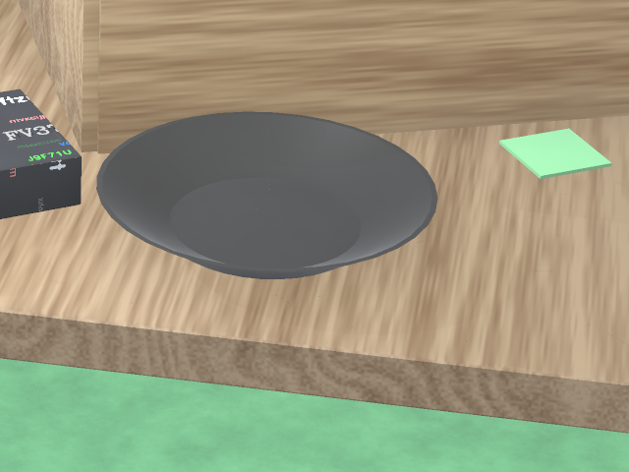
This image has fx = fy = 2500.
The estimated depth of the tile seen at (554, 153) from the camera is 1.40 metres.
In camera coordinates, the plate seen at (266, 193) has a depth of 1.33 metres.
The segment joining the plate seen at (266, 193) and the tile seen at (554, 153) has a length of 0.17 metres.
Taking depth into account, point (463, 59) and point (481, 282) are 0.18 metres apart.
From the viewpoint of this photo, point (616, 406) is 1.20 metres away.
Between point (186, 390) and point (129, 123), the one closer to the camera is point (129, 123).
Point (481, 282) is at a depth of 1.27 metres.
